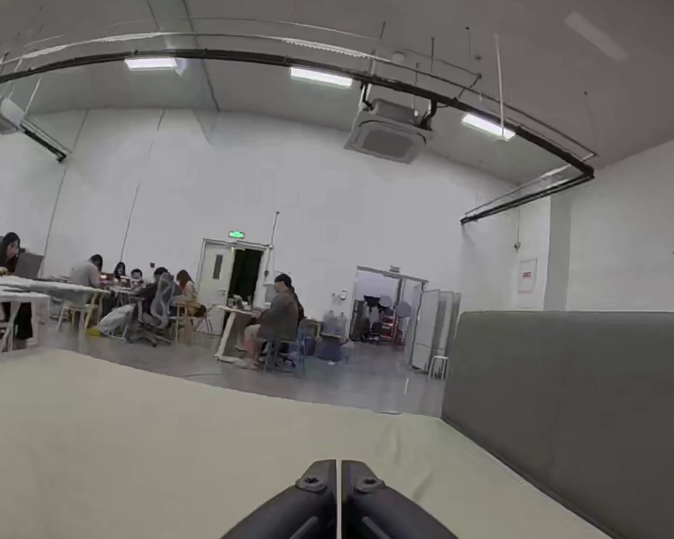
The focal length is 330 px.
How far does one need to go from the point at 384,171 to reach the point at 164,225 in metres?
5.30

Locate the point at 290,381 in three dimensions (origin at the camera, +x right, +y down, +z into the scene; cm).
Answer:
(-60.4, 142.1, 404.5)

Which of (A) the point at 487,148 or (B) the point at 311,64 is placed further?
(A) the point at 487,148

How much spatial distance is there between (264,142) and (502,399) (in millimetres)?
7731

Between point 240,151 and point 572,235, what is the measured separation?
8.36 meters

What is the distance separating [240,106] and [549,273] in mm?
8300

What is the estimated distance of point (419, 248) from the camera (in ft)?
25.74

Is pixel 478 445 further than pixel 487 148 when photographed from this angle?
No

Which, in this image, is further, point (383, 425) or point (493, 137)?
point (493, 137)

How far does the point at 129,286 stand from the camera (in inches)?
176.72

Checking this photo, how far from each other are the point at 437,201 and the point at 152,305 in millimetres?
6752

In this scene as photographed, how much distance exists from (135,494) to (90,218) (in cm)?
850.3

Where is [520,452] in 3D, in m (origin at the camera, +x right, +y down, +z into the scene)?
(0.562, 0.534, 0.796)

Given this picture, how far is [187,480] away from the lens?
21.23 inches

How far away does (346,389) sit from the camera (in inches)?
164.11

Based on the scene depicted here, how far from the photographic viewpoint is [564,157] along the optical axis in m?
4.09

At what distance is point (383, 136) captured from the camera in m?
4.22

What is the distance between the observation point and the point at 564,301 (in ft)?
22.72

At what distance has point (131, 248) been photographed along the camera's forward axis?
6.73 meters

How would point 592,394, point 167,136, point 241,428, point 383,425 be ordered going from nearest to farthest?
1. point 592,394
2. point 241,428
3. point 383,425
4. point 167,136

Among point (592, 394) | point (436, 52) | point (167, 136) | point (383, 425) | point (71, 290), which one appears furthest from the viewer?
point (167, 136)

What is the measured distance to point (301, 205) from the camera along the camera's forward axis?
7.49 m

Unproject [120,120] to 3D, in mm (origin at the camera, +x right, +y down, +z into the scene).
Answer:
(-5524, -4074, 6957)
